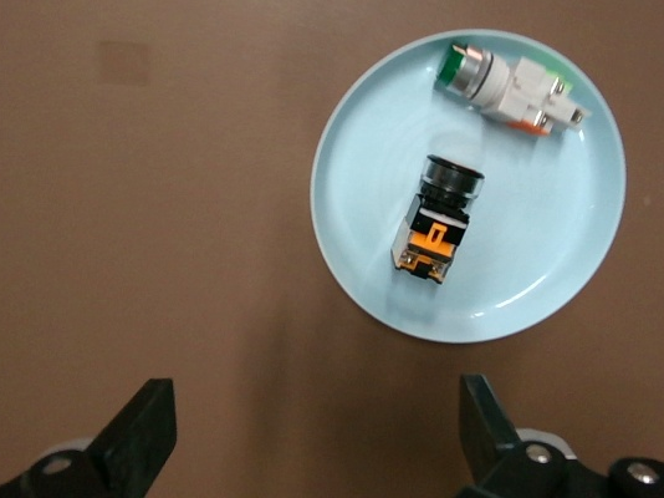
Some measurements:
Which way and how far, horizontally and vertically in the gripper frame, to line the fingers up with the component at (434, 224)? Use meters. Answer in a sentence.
Move the gripper 0.056 metres to the right and 0.043 metres up.
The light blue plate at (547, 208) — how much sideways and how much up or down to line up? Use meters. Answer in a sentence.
The in-plane displacement between the gripper axis and the light blue plate amounts to 0.131 metres to the right and 0.048 metres up.
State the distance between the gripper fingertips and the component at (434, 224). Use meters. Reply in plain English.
Straight-line range from the fingertips to the component at (434, 224): 0.124 metres.
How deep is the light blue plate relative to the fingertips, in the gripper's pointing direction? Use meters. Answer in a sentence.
Along where the gripper points, the separation between its tips and the light blue plate is 0.136 metres.
